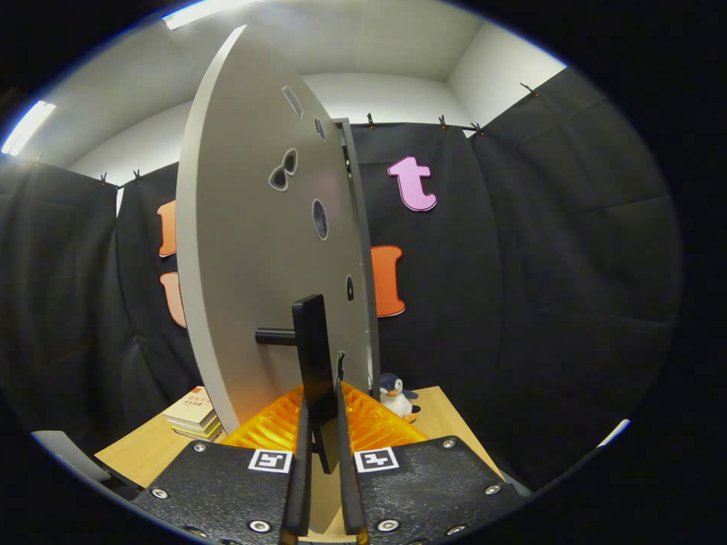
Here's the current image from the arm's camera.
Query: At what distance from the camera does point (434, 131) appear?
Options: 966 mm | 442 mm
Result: 966 mm
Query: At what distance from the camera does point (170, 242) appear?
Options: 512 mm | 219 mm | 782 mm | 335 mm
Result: 782 mm
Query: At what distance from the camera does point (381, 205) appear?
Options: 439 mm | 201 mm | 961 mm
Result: 961 mm
